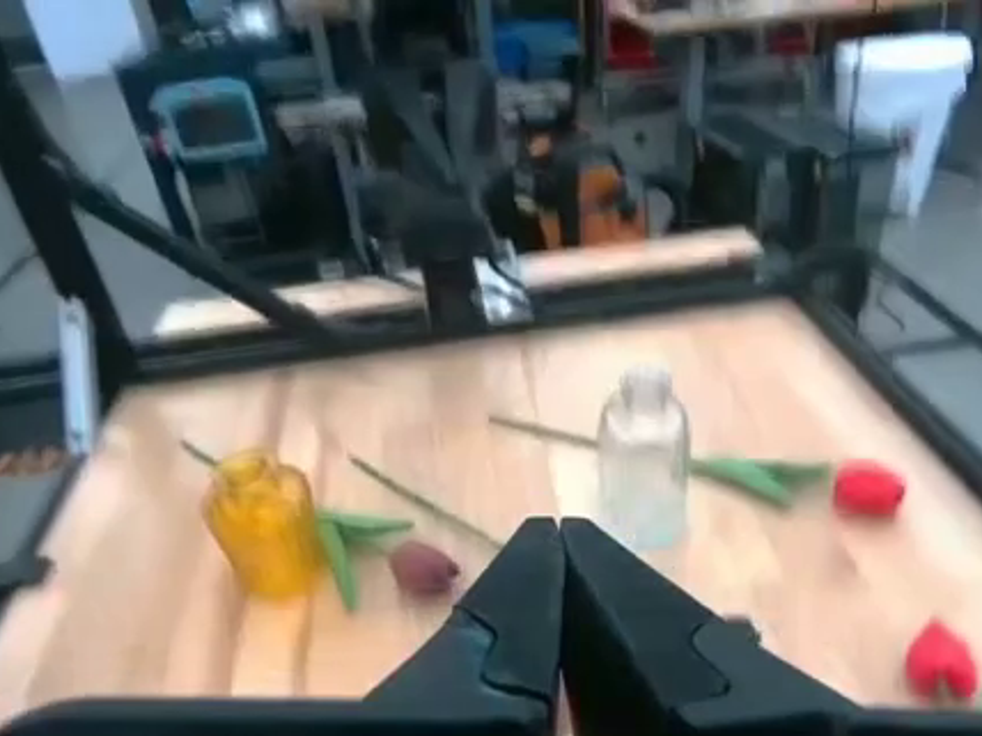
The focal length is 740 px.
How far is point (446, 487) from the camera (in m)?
0.604
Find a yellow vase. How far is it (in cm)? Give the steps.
Pixel: (255, 505)
Endpoints: (245, 452), (279, 599)
Size in the image = √((279 - 245)² + (599 - 452)²) = 151 px
Actual size ≈ 10.7 cm
Distance from the camera = focal length × actual size / size in the image = 740 × 10.7 / 151 = 52.4 cm
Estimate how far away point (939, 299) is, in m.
2.353
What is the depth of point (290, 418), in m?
0.705
